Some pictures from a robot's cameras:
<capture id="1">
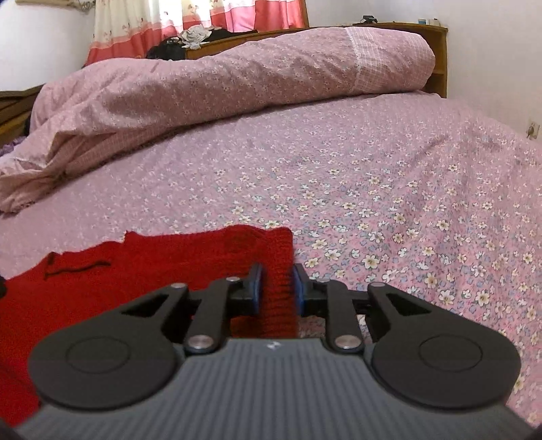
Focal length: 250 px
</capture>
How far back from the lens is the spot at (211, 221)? The distance from the camera to the spot at (211, 221) is 24.1 cm.
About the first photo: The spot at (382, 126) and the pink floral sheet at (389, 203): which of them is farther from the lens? Between the spot at (382, 126) and the pink floral sheet at (389, 203), the object deeper in the scene is the spot at (382, 126).
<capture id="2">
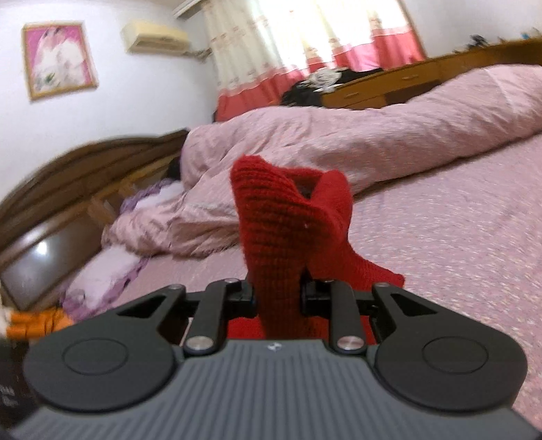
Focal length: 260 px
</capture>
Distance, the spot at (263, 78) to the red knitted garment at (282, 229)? Measured point to point, the spot at (263, 78) and the red knitted garment at (282, 229) are 269.2 cm apart.
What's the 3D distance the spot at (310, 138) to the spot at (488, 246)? Straight-line distance, the spot at (310, 138) to the spot at (488, 246): 92.5 cm.
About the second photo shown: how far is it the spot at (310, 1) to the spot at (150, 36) Measured point to point, the spot at (310, 1) and the spot at (150, 36) are 163.0 cm apart.
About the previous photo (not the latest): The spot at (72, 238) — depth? The spot at (72, 238) is at a depth of 26.8 cm.
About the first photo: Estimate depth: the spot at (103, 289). The spot at (103, 289) is at a depth of 15.1 cm.
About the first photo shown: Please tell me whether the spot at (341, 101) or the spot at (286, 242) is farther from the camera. Seen from the camera, of the spot at (341, 101) and the spot at (286, 242) the further one is the spot at (341, 101).
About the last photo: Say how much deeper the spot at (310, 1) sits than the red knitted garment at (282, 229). Along the optical axis, the spot at (310, 1) is offset behind the red knitted garment at (282, 229) by 179.7 cm.
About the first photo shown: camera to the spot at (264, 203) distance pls The spot at (264, 203) sits 25.0 cm from the camera.
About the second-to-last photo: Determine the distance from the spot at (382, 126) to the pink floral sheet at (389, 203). Measured in 3D, the distance from the spot at (382, 126) to the pink floral sheet at (389, 203) is 21.5 cm.
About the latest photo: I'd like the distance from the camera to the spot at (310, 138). The distance between the lens and the spot at (310, 138) is 109.1 cm.
